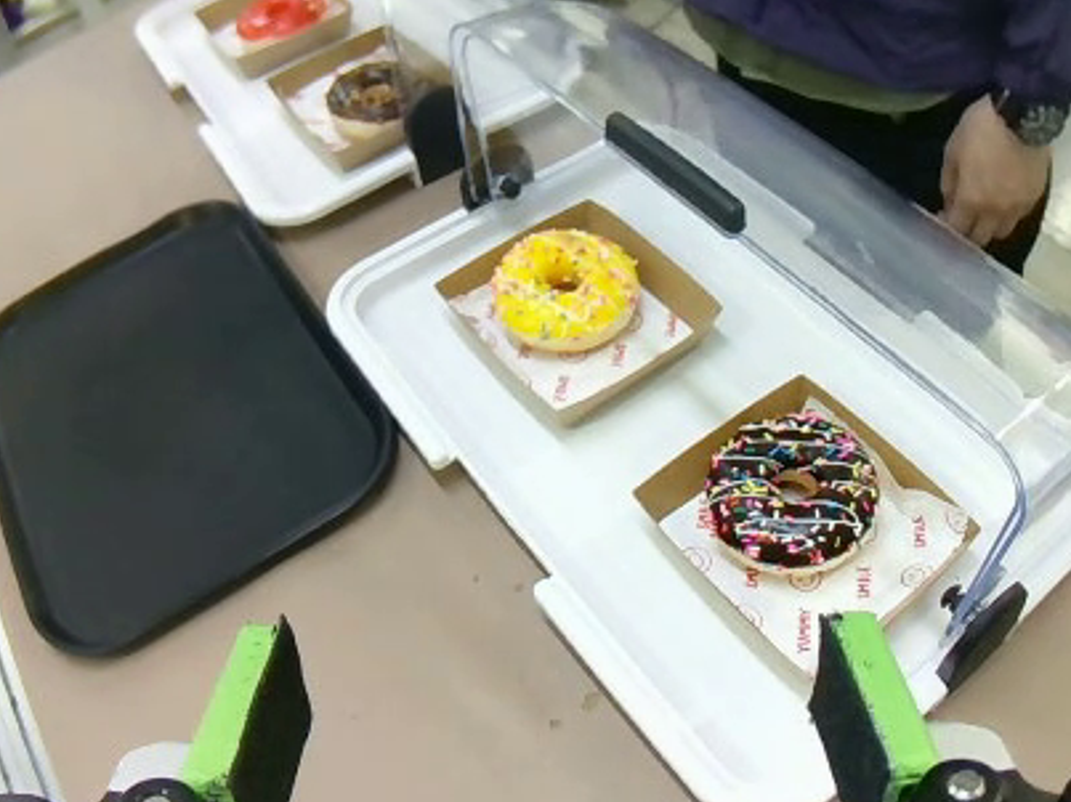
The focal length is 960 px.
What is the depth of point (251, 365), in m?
0.626
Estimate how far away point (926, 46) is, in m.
0.690
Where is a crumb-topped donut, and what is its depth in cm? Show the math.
Position in the image: (793, 481)
Edges: (705, 492), (878, 492)
Apparent size = 878 − 705 = 173 px
Real size ≈ 9.1 cm
Distance = focal length × real size ÷ apparent size = 960 × 9.1 ÷ 173 = 50.5 cm
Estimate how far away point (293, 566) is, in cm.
52.3
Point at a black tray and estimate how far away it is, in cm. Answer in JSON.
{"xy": [179, 423], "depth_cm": 59.6}
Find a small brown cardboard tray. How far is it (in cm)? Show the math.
Position in the image: (570, 389)
Edges: (492, 362), (662, 254)
Apparent size = √((662 − 492)² + (362 − 254)²) = 201 px
Real size ≈ 13.2 cm
Distance = focal length × real size ÷ apparent size = 960 × 13.2 ÷ 201 = 63.0 cm
